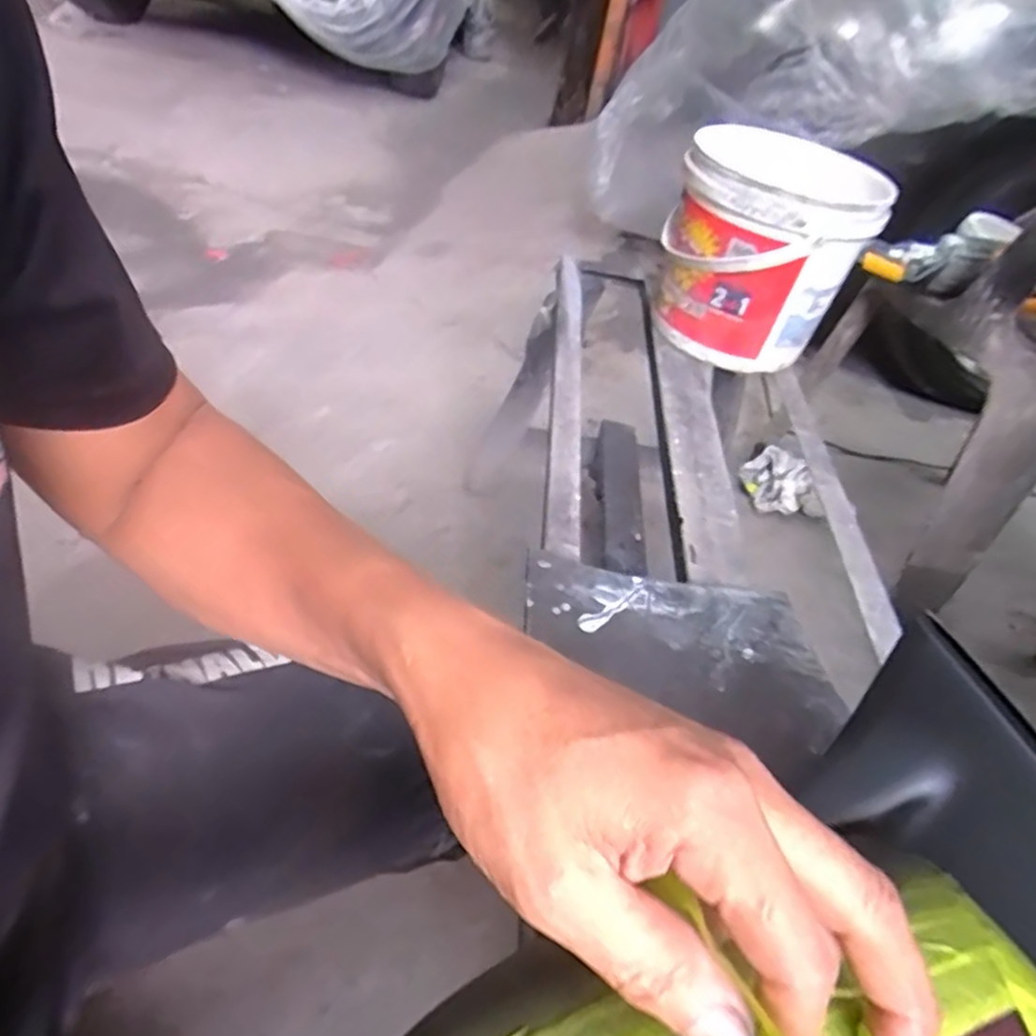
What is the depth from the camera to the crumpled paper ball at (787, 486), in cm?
120.1
